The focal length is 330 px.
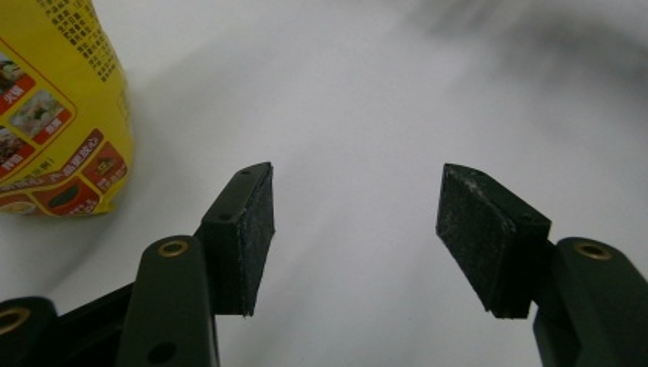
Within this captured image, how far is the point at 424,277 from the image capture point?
0.590 ft

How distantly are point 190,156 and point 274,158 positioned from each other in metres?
0.05

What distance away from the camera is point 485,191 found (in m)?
0.08

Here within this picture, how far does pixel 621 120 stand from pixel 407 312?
0.25 meters

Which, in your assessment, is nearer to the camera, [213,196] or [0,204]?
[0,204]

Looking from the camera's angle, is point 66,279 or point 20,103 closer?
point 20,103

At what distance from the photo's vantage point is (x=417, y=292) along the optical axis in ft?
0.57

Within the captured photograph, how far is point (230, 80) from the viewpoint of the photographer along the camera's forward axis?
20.9cm

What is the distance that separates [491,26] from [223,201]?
29.9cm

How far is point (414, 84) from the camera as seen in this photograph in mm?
239

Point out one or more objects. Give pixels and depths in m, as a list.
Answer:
- pouch (54, 107): 0.112 m

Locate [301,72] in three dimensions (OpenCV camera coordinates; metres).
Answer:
(-0.015, -0.075, 0.223)

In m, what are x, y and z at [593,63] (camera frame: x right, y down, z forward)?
(0.237, -0.105, 0.289)

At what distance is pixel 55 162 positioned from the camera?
0.392 feet

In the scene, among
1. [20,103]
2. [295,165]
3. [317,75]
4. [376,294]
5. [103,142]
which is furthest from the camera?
[317,75]

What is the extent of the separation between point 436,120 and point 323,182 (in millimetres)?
97

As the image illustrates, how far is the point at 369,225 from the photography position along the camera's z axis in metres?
0.19

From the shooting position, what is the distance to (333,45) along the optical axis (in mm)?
240
